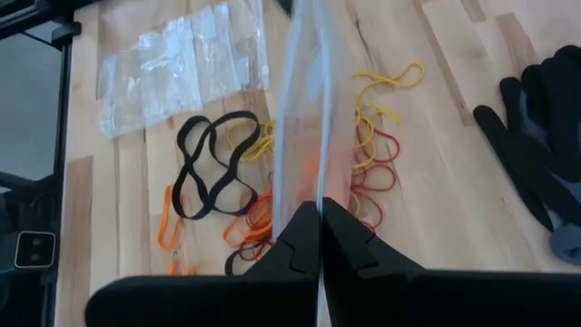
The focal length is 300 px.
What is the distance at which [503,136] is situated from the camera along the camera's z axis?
0.293 m

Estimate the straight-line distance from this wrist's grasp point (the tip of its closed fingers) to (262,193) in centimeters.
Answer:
24.0

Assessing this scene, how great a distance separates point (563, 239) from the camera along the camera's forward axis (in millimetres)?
256

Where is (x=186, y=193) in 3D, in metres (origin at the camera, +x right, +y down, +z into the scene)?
(-0.128, 0.038, 0.369)

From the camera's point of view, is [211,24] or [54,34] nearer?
[211,24]

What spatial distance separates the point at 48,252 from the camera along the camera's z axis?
37.3cm

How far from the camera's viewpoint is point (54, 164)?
0.435 m

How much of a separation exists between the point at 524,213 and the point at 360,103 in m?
0.197

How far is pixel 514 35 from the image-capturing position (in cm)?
33.0

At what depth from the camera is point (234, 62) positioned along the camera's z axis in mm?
409

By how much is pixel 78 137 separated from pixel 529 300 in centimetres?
53.5

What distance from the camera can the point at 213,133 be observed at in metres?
0.379

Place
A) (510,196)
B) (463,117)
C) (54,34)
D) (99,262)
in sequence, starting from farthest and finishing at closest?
(54,34) > (99,262) > (463,117) > (510,196)

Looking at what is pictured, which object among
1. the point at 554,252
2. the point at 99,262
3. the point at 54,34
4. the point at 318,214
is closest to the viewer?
the point at 318,214

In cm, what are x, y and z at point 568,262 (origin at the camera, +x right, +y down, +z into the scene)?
(24.3, 8.5, 25.3)

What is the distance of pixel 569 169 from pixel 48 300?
59.9cm

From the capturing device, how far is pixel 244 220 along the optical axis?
34.0 cm

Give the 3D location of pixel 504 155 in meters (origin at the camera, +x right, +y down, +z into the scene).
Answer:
(0.214, -0.008, 0.290)

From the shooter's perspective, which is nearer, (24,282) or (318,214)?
(318,214)

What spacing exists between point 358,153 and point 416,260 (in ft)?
0.411

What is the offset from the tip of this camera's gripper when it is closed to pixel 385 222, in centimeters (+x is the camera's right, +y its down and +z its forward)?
(9.0, 4.2, 19.7)

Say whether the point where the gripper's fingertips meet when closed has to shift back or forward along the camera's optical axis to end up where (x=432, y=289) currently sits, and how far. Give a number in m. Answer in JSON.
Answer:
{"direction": "back", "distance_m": 0.074}

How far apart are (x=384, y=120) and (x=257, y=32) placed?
22.0cm

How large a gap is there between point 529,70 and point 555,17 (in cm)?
8.4

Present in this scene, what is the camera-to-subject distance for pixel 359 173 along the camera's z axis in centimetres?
32.6

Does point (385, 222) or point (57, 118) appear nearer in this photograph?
point (385, 222)

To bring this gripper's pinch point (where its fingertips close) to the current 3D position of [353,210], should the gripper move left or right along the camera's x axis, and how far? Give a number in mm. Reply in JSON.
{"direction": "right", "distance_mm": 59}
